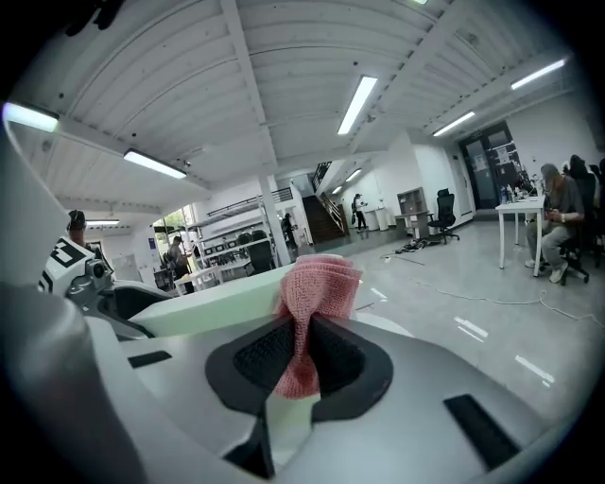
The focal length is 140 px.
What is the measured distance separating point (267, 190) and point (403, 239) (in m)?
3.79

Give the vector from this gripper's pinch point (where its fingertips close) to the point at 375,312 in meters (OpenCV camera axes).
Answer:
(0.754, 0.666, 1.213)

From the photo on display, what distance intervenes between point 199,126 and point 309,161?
2525 mm

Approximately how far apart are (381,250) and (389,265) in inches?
40.25

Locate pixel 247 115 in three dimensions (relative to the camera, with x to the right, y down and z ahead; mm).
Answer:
(-823, -1846, 1569)

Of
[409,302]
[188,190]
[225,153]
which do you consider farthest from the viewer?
[188,190]

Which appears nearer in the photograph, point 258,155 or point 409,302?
point 409,302

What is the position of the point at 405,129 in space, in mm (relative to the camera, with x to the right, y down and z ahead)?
(2392, -2725, 2417)

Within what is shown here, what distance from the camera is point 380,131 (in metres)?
2.59

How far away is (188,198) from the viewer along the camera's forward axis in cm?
312.1

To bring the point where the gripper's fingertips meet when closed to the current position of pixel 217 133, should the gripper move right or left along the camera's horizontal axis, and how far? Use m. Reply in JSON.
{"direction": "left", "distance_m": 1.337}

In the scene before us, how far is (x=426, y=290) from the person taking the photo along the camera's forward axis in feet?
4.26

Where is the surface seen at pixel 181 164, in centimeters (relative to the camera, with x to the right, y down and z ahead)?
(-221.4, -143.3, 189.1)

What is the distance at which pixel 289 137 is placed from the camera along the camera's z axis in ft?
7.97

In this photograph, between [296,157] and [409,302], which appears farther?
[296,157]

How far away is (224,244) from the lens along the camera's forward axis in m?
3.10

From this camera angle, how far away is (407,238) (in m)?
3.37

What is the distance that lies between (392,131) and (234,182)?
161.61 inches

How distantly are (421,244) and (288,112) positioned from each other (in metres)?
3.41

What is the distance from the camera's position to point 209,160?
7.487 feet

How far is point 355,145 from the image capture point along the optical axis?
290.8cm

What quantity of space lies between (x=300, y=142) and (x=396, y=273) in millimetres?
3114

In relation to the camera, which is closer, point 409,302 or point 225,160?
point 409,302

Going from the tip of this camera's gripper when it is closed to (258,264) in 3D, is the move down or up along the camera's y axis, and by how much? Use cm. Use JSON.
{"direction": "down", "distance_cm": 36.2}

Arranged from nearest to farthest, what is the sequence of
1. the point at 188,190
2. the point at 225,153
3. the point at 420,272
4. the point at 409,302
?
the point at 409,302, the point at 420,272, the point at 225,153, the point at 188,190

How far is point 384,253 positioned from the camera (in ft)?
9.55

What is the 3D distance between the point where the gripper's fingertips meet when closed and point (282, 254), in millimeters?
3462
